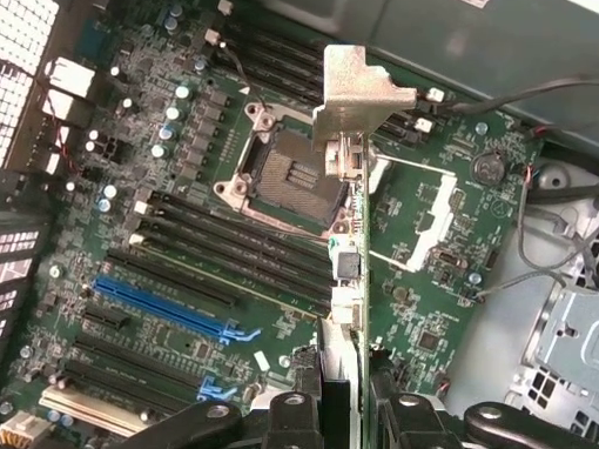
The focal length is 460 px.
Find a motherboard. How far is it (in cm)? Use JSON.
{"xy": [193, 268], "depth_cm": 29.7}
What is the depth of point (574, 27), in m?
0.19
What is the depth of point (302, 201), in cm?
30.6
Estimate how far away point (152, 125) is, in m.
0.30
